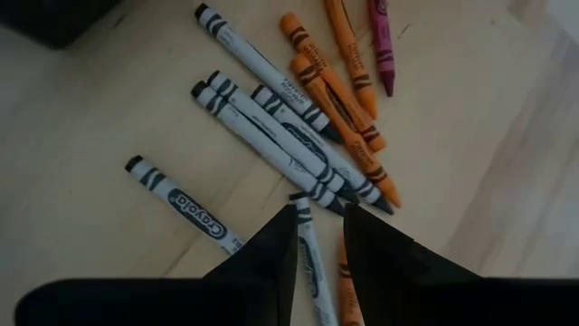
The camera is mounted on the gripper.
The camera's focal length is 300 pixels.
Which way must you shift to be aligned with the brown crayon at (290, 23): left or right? Left.
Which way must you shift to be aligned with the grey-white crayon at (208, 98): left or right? Left.
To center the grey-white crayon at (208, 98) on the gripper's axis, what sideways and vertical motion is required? 4.8 cm left / 3.7 cm up.
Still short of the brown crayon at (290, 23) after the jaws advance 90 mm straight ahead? No.
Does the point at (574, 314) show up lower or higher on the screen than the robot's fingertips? Lower.
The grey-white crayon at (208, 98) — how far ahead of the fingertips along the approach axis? 3.6 cm.
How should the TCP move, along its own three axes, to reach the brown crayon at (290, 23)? 1.2 cm left / 6.9 cm up / 6.5 cm forward.
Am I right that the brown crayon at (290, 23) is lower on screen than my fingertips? No.
